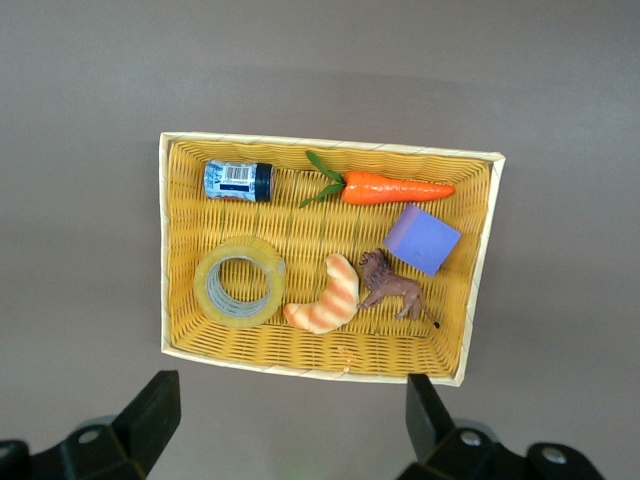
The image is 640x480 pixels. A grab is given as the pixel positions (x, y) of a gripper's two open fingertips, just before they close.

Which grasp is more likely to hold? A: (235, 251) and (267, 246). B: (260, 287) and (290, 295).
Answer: B

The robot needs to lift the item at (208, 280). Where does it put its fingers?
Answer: [[258, 290], [284, 309]]

